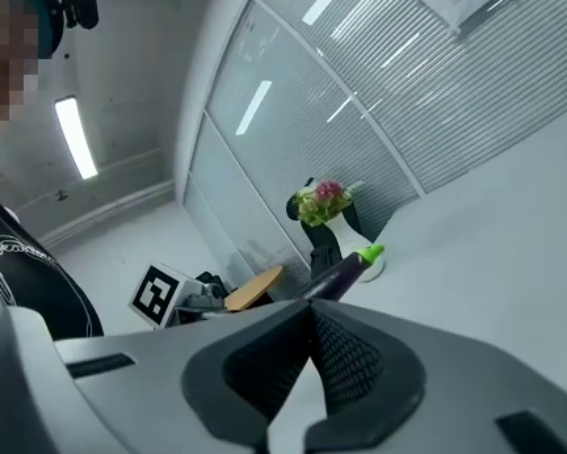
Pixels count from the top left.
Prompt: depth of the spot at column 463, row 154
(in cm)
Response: 58.5 cm

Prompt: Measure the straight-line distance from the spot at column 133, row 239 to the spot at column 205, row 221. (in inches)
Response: 58.5 in

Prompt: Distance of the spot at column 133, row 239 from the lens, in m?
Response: 3.179 m

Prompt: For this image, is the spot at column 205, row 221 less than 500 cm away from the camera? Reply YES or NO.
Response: YES

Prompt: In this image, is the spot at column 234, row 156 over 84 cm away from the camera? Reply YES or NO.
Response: YES

